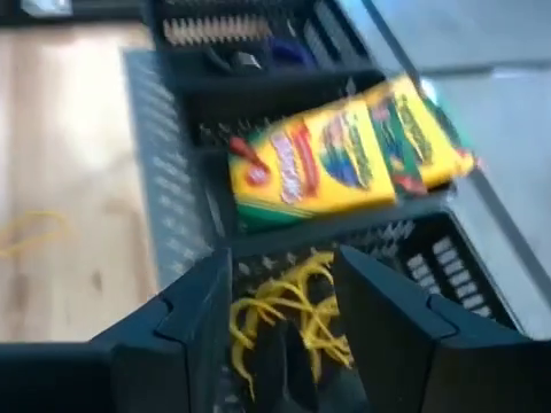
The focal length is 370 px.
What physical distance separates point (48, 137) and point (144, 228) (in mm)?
156

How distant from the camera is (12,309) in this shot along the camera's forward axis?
315 millimetres

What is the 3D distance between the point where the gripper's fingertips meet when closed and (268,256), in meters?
0.086

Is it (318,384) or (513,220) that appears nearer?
(318,384)

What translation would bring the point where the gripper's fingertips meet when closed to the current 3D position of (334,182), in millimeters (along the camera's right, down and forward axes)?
(31, -32, 119)

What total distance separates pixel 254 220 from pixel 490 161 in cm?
178.5

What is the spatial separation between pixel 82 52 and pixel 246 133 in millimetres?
329

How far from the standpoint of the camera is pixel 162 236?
0.768 feet

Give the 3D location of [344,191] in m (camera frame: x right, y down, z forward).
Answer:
(0.041, -0.009, 0.226)

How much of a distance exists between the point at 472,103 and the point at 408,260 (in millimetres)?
1934

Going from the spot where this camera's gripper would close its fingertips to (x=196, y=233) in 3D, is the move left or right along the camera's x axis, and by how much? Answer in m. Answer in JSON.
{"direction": "left", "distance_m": 0.055}

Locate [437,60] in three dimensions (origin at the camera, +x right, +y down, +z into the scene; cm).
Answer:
(84.9, -76.7, 199.7)

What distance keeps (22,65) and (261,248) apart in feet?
1.424

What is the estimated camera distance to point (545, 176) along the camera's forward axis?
174.3 centimetres

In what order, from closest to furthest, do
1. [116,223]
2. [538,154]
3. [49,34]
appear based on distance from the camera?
[116,223], [49,34], [538,154]

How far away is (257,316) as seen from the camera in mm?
217

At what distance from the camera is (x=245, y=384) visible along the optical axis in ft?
0.672

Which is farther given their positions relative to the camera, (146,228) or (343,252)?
(146,228)

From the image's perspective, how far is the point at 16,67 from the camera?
0.434 metres

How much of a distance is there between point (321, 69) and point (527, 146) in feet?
6.360

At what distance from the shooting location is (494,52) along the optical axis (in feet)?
6.972

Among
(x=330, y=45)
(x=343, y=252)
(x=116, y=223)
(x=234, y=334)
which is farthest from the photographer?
(x=116, y=223)

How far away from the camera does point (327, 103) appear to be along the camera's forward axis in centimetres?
28.3

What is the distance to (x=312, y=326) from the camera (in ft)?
0.724

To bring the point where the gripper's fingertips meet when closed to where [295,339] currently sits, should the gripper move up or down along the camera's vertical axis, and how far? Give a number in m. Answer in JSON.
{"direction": "down", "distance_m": 0.056}

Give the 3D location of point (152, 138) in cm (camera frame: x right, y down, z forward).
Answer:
(-9.0, -4.9, 26.7)

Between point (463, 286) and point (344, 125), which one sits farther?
point (344, 125)
